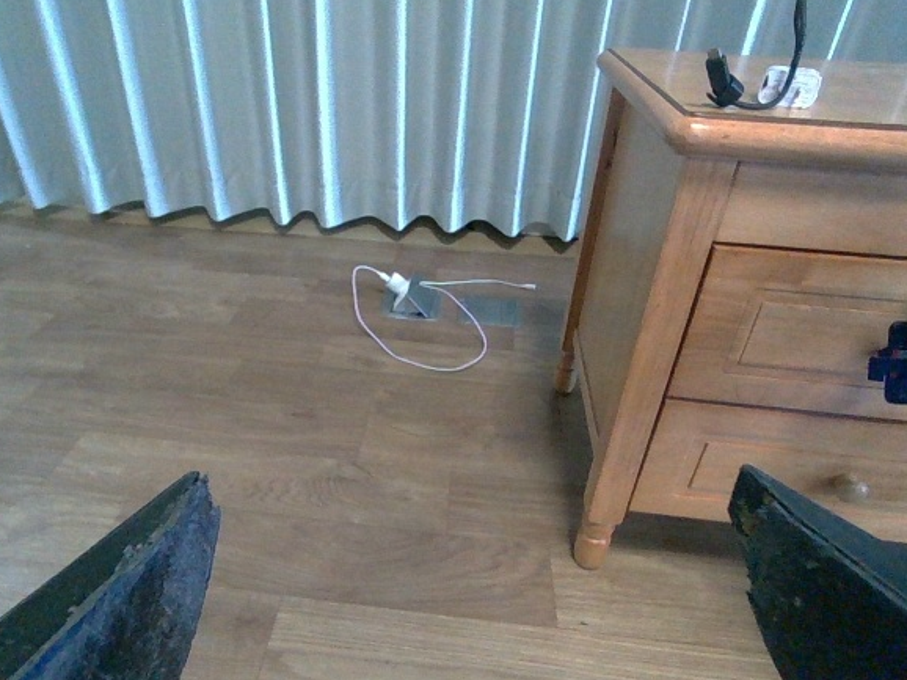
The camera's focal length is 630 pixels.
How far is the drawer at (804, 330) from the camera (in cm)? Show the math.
True size ≈ 16.0 cm
Edge pixels: (691, 320), (888, 338)
Apparent size = √((888 - 691)² + (338 - 320)²) = 198 px
Depth = focal length × true size / apparent size = 630 × 16.0 / 198 = 50.9 cm
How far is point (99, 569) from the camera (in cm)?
7.4
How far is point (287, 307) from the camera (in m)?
1.241
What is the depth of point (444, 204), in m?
1.489
